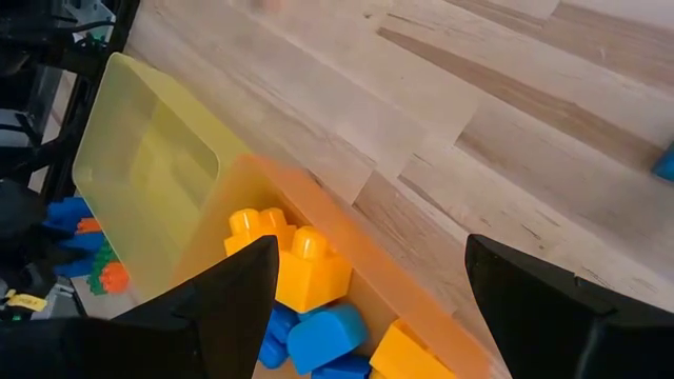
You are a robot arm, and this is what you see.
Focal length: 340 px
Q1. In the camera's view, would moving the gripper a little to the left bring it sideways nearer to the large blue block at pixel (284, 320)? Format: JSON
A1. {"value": "yes"}

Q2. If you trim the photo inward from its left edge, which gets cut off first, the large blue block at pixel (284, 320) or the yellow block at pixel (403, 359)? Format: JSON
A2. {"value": "the large blue block"}

